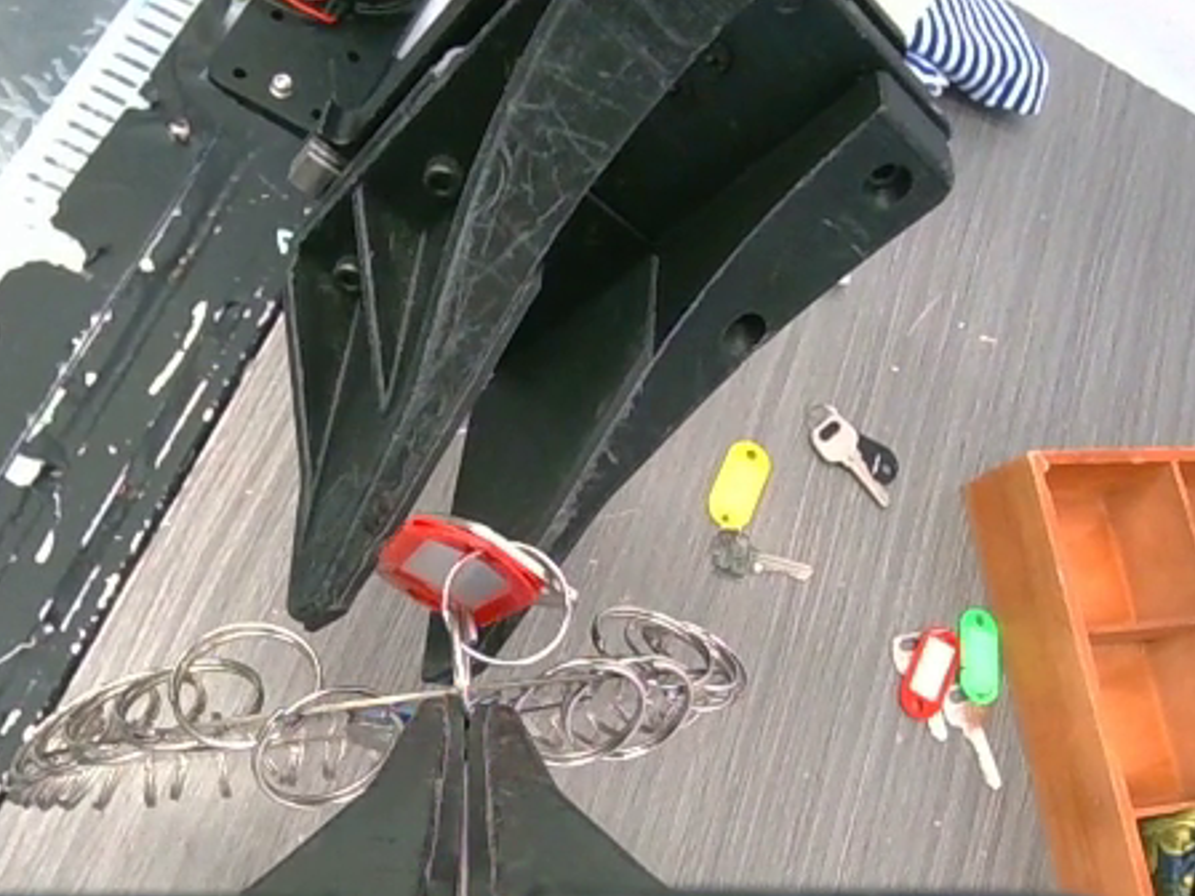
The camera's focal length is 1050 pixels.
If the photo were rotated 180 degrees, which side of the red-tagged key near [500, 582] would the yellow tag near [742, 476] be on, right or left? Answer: left
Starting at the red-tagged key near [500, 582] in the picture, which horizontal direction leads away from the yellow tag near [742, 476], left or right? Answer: left
